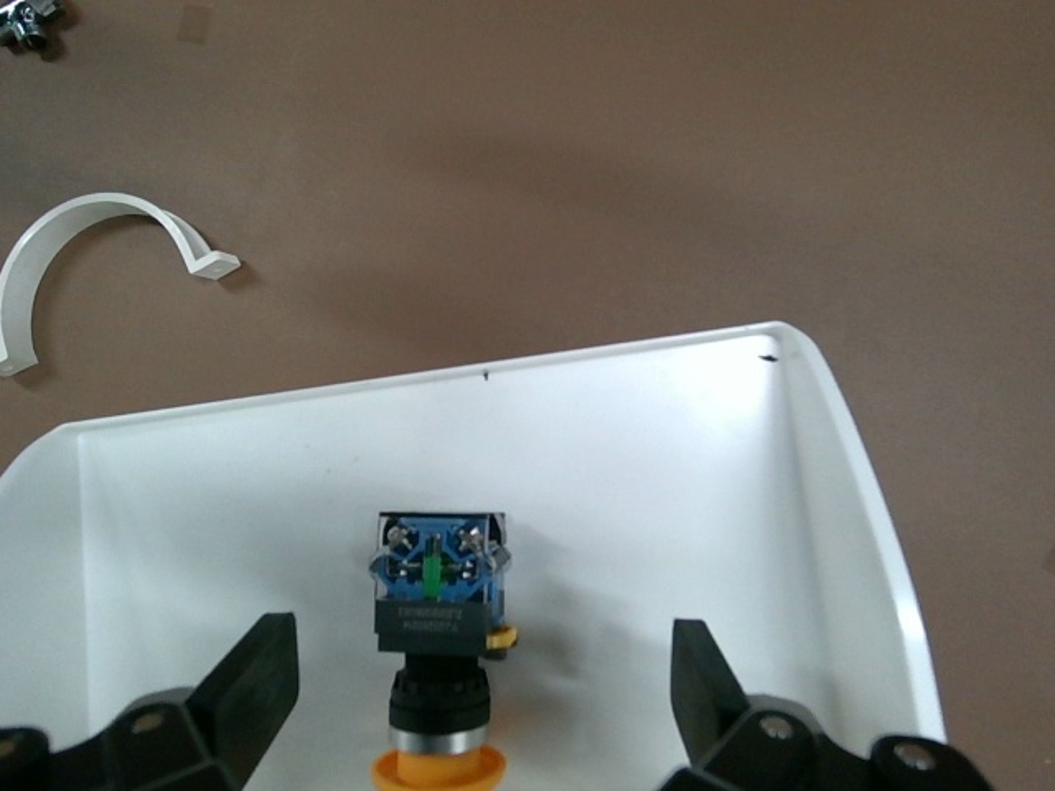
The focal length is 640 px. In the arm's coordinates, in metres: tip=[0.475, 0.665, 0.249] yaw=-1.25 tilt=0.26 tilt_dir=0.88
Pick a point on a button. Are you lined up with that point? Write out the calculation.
Button: pixel (440, 696)
Spot straight below the gripper: (510, 603)
Gap right in the picture ≈ -0.017 m
Gap up in the picture ≈ -0.023 m
Picture right, in the arm's axes = (cos(yaw), sin(yaw)) = (cos(-1.25), sin(-1.25)) = (0.315, -0.949)
Picture up, in the arm's axes = (-sin(yaw), cos(yaw)) = (0.949, 0.315)
Move = gap right × picture right + gap up × picture up = -0.017 × (0.315, -0.949) + (-0.023) × (0.949, 0.315) = (-0.027, 0.009) m
Goal = tip + move = (0.475, 0.665) + (-0.027, 0.009) = (0.448, 0.674) m
Length of the move = √((-0.027)² + 0.009²) = 0.028 m
Lined up (within 0.02 m)? 0.028 ≥ 0.02, so no
